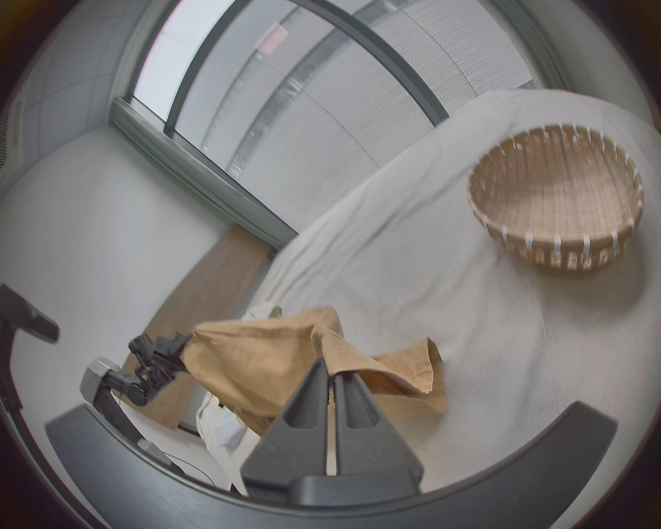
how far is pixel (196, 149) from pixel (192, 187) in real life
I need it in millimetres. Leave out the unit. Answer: 368
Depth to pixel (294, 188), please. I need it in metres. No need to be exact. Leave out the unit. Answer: 1.32
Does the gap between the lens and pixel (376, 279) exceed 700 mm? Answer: no
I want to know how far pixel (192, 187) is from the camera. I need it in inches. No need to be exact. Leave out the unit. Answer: 47
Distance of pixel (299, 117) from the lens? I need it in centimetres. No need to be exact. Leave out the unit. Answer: 97
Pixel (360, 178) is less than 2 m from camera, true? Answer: yes
